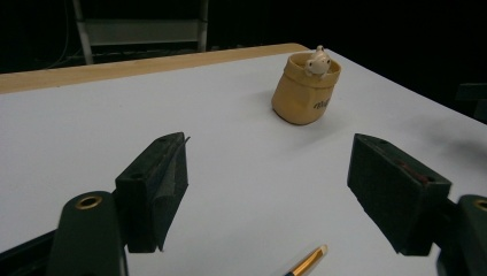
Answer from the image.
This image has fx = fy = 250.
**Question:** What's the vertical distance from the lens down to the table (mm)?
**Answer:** Approximately 195 millimetres.

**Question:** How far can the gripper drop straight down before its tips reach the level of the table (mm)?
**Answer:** Approximately 120 millimetres.

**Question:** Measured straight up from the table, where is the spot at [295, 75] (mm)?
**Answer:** Approximately 68 millimetres.

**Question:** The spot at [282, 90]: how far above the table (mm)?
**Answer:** Approximately 40 millimetres.

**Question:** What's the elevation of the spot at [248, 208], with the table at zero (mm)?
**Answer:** Approximately 0 millimetres.

